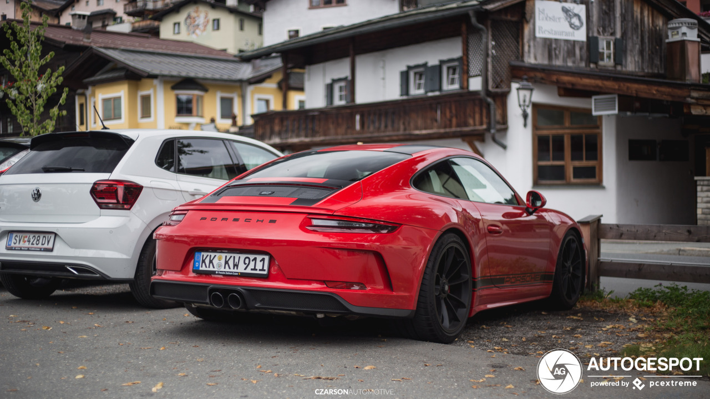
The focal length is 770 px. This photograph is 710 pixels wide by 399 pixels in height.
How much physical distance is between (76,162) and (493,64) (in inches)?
644

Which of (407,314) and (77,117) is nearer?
(407,314)

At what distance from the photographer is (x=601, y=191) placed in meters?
20.5

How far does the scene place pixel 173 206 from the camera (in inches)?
264

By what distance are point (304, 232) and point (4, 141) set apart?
17.4 ft

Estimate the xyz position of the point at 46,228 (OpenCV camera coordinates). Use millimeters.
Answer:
(-2547, 236, 6348)

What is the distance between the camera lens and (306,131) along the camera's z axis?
25.5 m

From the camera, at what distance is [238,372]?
418 centimetres

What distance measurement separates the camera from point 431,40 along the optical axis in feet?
77.7

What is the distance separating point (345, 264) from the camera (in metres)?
4.60

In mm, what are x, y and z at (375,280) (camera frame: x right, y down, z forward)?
(126, 490, 4672)

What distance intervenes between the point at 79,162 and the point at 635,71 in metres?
20.6

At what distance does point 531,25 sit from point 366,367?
62.3 ft

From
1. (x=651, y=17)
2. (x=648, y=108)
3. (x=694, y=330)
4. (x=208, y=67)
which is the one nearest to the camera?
(x=694, y=330)

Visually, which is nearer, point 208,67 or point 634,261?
point 634,261

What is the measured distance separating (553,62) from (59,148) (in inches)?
697

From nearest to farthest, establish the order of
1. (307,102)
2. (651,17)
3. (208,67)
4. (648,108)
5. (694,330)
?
1. (694,330)
2. (648,108)
3. (651,17)
4. (307,102)
5. (208,67)

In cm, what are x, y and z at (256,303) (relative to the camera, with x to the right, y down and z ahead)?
(-60, 64, 470)

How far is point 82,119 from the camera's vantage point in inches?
1753

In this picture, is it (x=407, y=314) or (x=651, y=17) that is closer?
(x=407, y=314)

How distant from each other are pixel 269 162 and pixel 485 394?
2792 millimetres

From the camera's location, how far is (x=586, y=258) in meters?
7.65

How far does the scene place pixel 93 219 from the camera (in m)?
6.24
